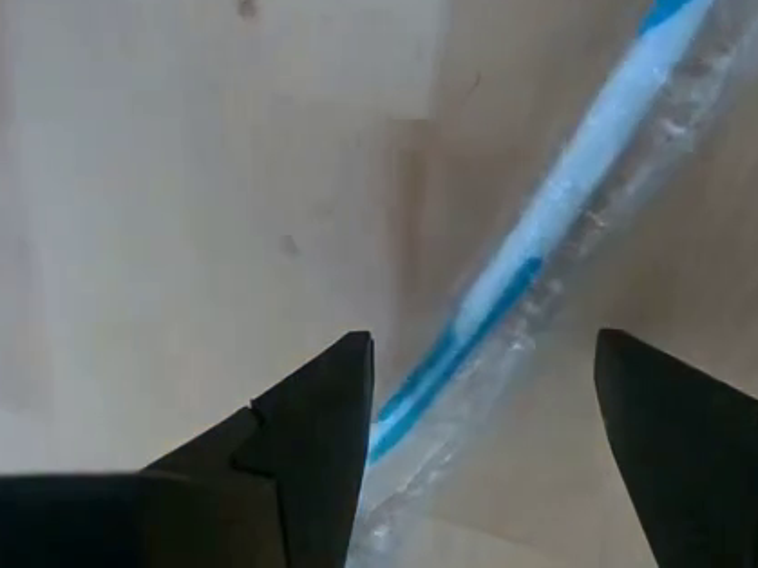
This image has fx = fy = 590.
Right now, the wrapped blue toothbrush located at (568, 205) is 3 centimetres from the gripper tips.
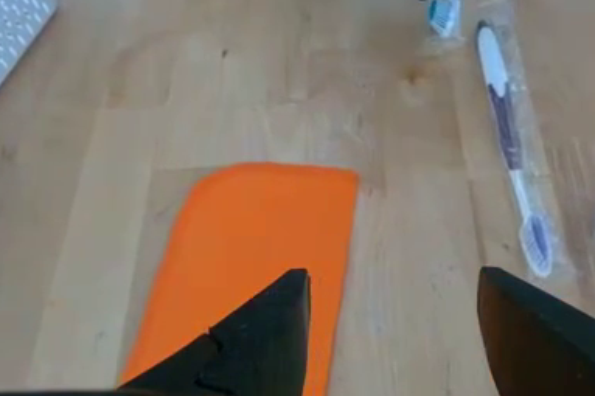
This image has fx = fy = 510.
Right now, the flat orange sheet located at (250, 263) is 17 centimetres from the gripper tips.
